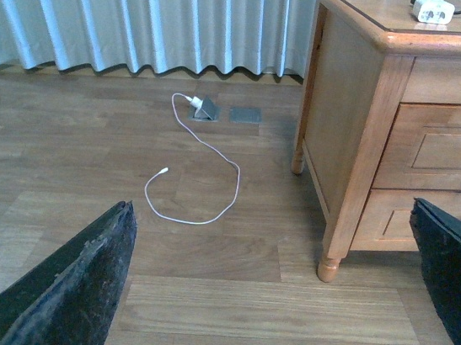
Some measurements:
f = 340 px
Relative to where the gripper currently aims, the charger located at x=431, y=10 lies 0.234 meters to the right and 0.011 meters up.
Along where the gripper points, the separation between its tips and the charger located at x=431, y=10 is 0.364 meters.
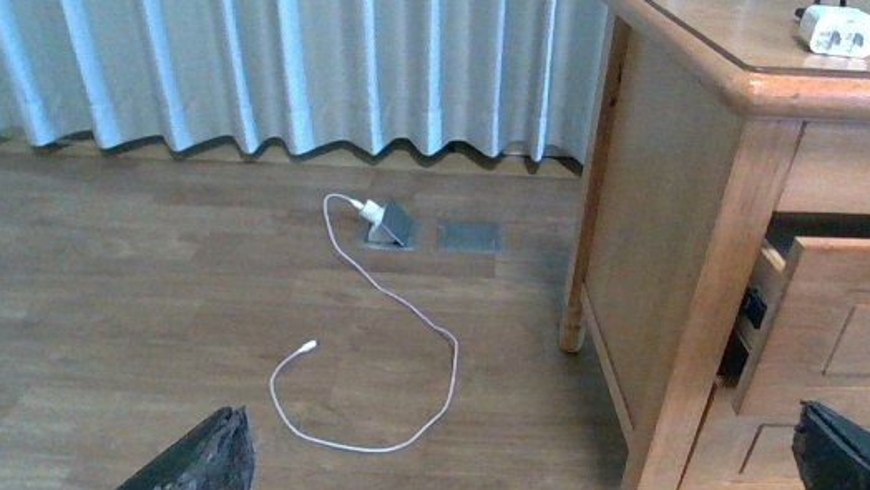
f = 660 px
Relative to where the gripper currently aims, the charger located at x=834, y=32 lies 0.235 meters to the right and 0.010 meters up.
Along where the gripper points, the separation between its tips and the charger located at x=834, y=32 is 0.364 meters.
